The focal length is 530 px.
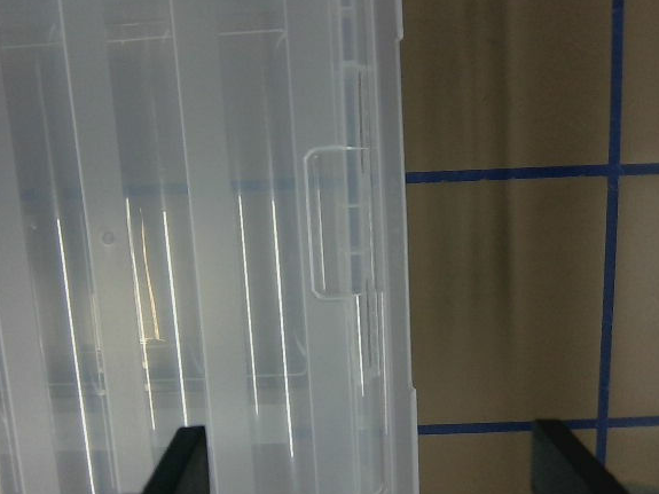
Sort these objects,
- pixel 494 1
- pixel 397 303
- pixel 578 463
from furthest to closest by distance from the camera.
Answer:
pixel 494 1
pixel 397 303
pixel 578 463

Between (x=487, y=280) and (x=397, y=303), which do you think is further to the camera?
(x=487, y=280)

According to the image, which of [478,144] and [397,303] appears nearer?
[397,303]

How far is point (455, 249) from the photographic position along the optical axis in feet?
1.594

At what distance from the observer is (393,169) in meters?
0.314

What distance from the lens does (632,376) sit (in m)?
0.504

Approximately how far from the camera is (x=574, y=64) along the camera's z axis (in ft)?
1.509

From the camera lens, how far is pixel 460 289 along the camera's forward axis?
1.614 ft

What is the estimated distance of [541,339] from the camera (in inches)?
19.63

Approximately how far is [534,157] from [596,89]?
77mm

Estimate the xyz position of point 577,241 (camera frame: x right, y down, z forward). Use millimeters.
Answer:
(224, -5, 484)

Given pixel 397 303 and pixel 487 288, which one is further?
pixel 487 288

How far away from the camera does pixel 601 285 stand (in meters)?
0.490

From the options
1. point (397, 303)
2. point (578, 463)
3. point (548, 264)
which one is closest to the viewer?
point (578, 463)

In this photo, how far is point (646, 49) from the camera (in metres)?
0.458

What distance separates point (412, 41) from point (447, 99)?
0.189ft

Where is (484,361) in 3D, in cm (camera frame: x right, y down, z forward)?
(14.5, 10.8, 50.2)

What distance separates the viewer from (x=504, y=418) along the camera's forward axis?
511 millimetres

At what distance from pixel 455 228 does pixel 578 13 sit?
0.689ft

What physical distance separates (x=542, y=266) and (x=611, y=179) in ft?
0.319

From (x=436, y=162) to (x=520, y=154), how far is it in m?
0.075

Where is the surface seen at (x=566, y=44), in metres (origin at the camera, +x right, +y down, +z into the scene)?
(0.204, -0.175, 0.457)

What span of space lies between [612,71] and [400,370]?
334 millimetres
